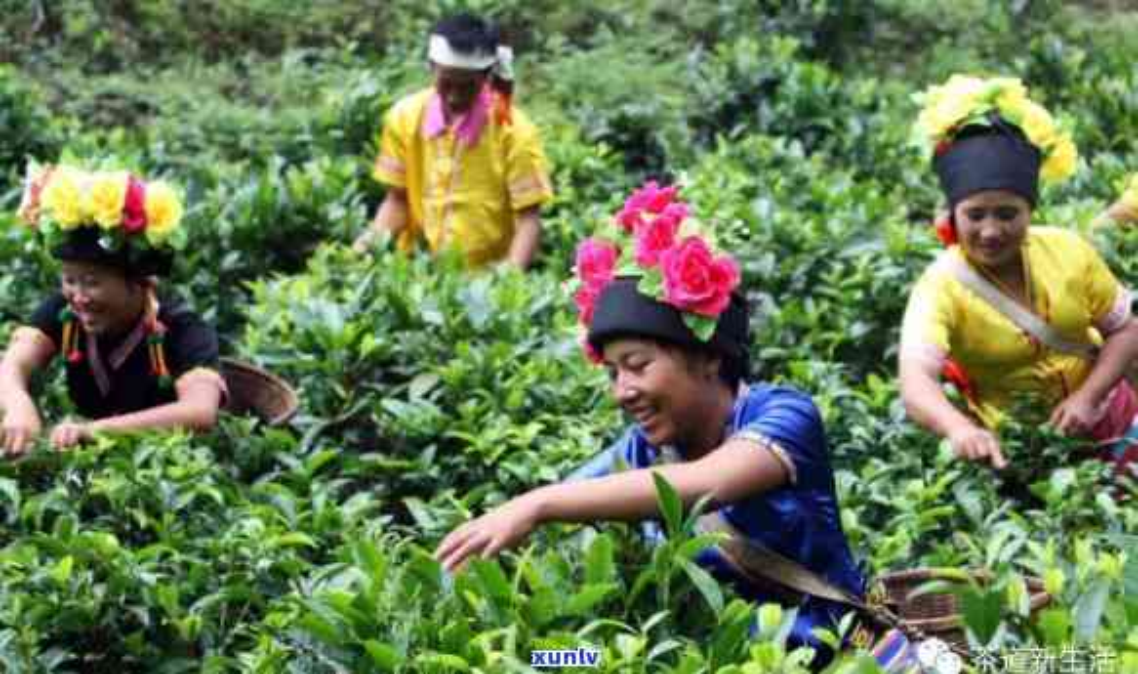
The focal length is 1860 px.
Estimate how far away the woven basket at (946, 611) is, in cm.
404.7
